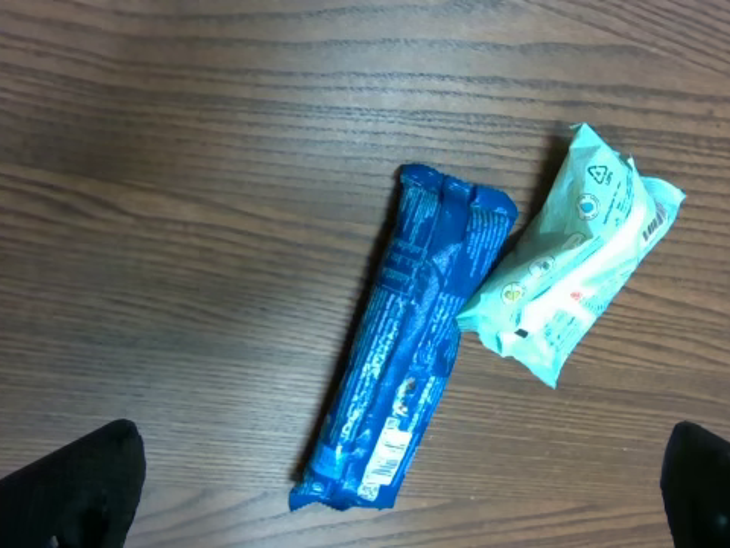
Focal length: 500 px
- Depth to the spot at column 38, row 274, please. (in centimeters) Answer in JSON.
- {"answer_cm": 23.3}
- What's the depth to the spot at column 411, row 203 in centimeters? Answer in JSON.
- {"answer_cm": 23.4}
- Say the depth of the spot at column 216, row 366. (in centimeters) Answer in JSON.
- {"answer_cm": 26.0}
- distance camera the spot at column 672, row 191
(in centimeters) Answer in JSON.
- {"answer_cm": 24.7}
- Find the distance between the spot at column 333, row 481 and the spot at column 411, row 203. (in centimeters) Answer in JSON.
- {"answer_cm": 15.3}
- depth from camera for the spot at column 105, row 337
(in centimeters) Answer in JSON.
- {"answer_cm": 24.7}
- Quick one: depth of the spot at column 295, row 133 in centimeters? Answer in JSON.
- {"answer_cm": 23.2}
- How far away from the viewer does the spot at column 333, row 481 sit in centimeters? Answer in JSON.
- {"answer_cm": 26.5}
